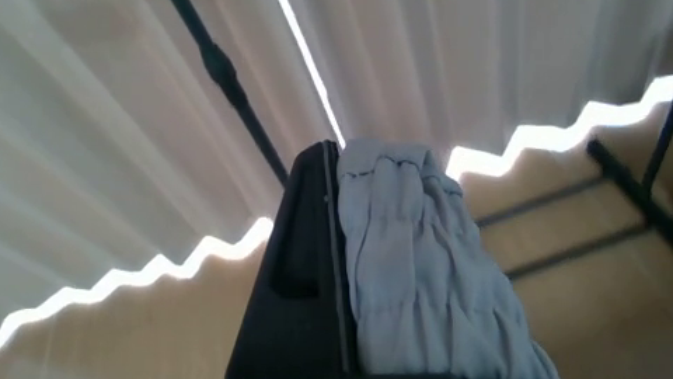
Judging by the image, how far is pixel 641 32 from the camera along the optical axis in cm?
108.4

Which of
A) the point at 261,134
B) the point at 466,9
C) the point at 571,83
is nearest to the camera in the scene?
the point at 261,134

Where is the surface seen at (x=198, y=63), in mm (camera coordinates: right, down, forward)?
(-270, -245, 870)

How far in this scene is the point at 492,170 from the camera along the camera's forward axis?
1.295 metres

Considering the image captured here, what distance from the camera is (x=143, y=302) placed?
1.367 m

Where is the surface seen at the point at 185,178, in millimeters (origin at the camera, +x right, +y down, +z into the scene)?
(-375, -28, 1116)

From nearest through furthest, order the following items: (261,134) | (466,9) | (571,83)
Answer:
(261,134)
(466,9)
(571,83)

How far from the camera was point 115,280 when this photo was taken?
141.8 centimetres

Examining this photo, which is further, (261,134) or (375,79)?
(375,79)

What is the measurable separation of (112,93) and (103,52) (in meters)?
0.089

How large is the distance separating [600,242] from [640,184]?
175 mm

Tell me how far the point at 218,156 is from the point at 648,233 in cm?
101.5

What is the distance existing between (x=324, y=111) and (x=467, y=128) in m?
0.398

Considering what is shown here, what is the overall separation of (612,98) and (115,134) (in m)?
1.245

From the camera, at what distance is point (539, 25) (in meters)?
1.011

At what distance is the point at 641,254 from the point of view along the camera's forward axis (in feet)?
3.504

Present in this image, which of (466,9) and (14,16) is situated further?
(466,9)

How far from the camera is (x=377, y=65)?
99.8 cm

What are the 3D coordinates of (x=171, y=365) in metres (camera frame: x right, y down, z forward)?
(-0.449, 0.478, 1.229)

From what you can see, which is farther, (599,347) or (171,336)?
(171,336)

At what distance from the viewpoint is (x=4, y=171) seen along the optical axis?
98.6 centimetres

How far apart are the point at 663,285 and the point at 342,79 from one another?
0.817 meters

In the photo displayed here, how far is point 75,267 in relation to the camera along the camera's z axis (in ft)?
4.363
